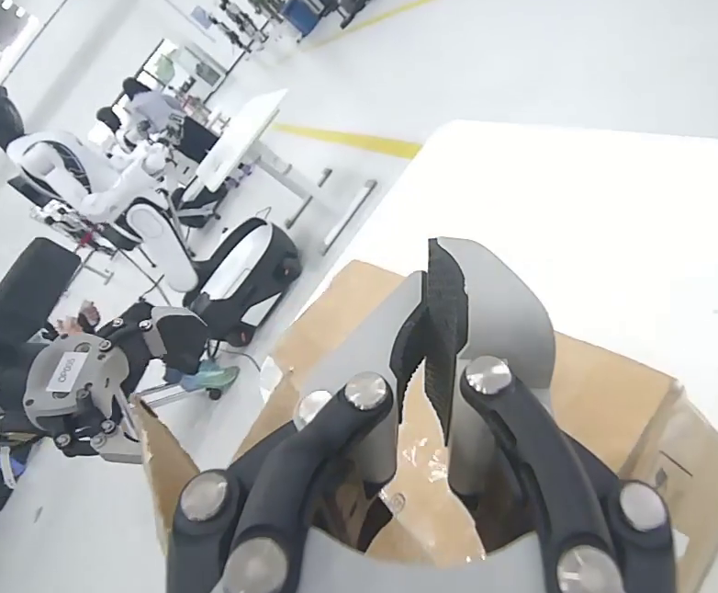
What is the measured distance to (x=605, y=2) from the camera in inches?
62.96

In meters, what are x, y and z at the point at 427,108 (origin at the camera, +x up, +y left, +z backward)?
(1.043, -0.357, -2.350)

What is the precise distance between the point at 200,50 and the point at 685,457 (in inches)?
305.93

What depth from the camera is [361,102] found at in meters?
3.175

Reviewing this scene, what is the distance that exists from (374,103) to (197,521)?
3.218 m

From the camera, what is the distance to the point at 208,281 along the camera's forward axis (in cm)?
237.9

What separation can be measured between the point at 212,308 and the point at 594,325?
2122 millimetres

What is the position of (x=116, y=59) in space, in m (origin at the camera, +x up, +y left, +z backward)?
(3.240, 3.324, -6.294)

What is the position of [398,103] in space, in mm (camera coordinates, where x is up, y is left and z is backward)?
(1205, -223, -2677)

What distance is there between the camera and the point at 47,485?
3.892 metres

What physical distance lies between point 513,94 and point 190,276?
175.6 cm

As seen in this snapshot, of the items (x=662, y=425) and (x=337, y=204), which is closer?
(x=662, y=425)

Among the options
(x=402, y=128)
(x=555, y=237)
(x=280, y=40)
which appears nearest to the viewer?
(x=555, y=237)

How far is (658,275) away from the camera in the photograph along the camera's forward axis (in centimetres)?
34.1

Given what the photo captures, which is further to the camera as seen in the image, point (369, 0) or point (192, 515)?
point (369, 0)

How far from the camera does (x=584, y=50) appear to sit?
156.4 centimetres

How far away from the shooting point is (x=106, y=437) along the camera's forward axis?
363 mm

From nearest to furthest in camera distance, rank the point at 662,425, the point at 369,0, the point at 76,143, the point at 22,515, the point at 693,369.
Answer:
the point at 662,425
the point at 693,369
the point at 76,143
the point at 22,515
the point at 369,0

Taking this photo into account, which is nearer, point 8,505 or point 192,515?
point 192,515

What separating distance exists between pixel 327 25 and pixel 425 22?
3.072 m

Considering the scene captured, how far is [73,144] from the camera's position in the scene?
191.7 centimetres

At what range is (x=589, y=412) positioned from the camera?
179 mm

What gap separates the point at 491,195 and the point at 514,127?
12.5 cm
